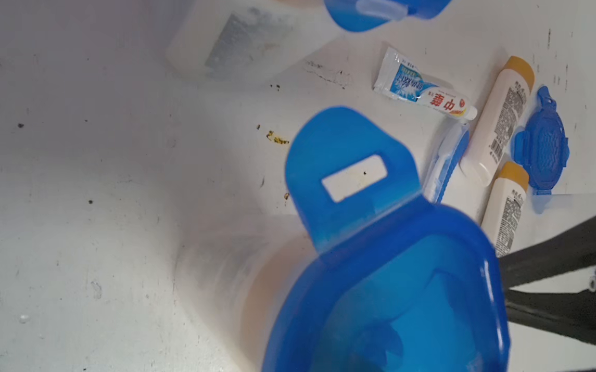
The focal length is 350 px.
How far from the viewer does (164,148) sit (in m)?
0.19

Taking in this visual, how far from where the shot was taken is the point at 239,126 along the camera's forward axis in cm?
21.5

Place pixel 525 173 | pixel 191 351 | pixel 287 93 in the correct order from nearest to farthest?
pixel 191 351 → pixel 287 93 → pixel 525 173

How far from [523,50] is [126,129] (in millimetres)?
388

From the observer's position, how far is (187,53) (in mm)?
172

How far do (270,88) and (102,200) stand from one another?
0.11 meters

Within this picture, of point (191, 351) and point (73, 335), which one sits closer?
point (73, 335)

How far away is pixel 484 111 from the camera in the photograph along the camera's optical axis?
0.32m

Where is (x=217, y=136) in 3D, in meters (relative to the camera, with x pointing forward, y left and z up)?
(0.208, 0.044, 0.024)

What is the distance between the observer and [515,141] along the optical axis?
0.35 metres

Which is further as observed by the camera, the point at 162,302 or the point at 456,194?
the point at 456,194

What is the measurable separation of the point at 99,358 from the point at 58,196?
7.6cm

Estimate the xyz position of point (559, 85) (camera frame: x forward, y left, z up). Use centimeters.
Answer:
(40.8, -31.2, 11.2)

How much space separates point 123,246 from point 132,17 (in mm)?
106

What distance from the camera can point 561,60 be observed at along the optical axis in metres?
0.41

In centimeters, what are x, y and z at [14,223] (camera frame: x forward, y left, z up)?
(16.3, 12.2, -1.7)

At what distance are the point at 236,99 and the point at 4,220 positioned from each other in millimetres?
121

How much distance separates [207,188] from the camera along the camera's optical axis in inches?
8.05

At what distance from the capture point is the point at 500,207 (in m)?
0.31

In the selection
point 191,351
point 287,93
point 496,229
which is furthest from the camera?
point 496,229

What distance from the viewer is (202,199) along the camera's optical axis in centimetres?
20.3

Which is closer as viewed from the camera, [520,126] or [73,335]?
[73,335]
